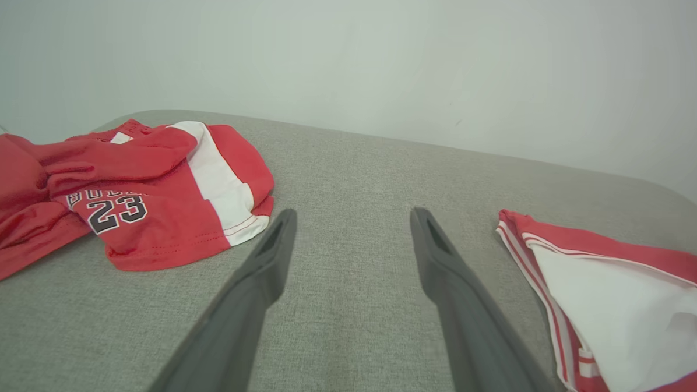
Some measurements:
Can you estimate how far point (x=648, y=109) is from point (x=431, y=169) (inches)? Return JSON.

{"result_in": 24.6}

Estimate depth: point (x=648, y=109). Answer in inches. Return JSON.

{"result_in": 24.1}

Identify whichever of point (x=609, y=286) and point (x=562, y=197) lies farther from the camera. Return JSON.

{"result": "point (x=562, y=197)"}

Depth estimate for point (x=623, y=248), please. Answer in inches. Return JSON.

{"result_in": 10.1}

